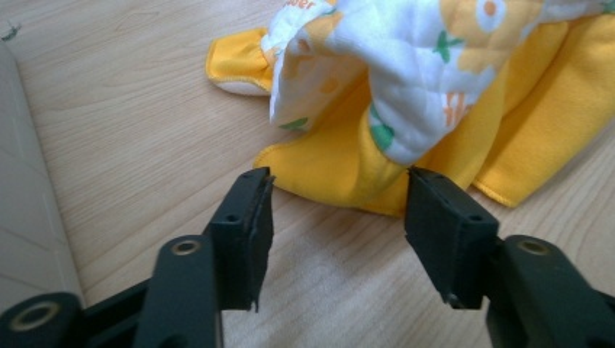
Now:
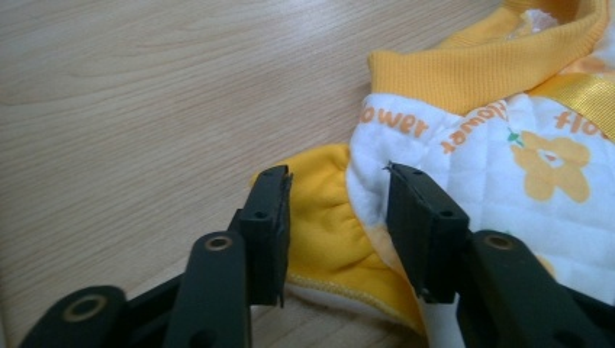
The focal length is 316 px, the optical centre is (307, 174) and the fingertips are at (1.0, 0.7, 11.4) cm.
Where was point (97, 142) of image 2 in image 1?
[126, 127]
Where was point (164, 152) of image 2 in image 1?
[176, 129]
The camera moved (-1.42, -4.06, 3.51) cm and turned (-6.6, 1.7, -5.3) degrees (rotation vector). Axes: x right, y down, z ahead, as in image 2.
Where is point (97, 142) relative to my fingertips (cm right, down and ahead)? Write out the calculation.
Same point in image 1: (126, 127)
Lens distortion: small
With the camera's turn undone = (126, 127) rotated by (6.6, -1.7, 5.3) degrees = (115, 70)
Disparity in y = 70 − 142 = -72 px
Pixels from centre = 70 − 174 = -104 px
Depth = (focal length × move down − pixels from centre × move ahead) ÷ disparity = (316 × (-4.06) − (-104) × 3.51) ÷ (-72) = (-1282.96 − (-365.04)) ÷ (-72) = -917.92 ÷ (-72) = 12.7 cm
Right of the camera = (x − centre x) × depth ÷ focal length = (97 − 307) × 12.7 ÷ 316 = -8.4 cm
Down from the camera = (y − centre y) × depth ÷ focal length = (142 − 174) × 12.7 ÷ 316 = -1.3 cm
From the fingertips = (right, down, depth) − fingertips = (-8.4, -1.3, 12.7) − (1.0, 0.7, 11.4) = (-9.4, -2.0, 1.3) cm
Between the fingers? no
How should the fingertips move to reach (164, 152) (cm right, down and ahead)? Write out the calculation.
Same point in image 1: (176, 129)
Lens distortion: small
With the camera's turn undone = (176, 129) rotated by (6.6, -1.7, 5.3) degrees = (168, 77)
Disparity in y = 77 − 152 = -75 px
Pixels from centre = 77 − 174 = -97 px
Depth = (focal length × move down − pixels from centre × move ahead) ÷ disparity = (316 × (-4.06) − (-97) × 3.51) ÷ (-75) = (-1282.96 − (-340.47)) ÷ (-75) = -942.49 ÷ (-75) = 12.6 cm
Right of the camera = (x − centre x) × depth ÷ focal length = (164 − 307) × 12.6 ÷ 316 = -5.7 cm
Down from the camera = (y − centre y) × depth ÷ focal length = (152 − 174) × 12.6 ÷ 316 = -0.9 cm
From the fingertips = (right, down, depth) − fingertips = (-5.7, -0.9, 12.6) − (1.0, 0.7, 11.4) = (-6.7, -1.6, 1.2) cm
Between the fingers? no
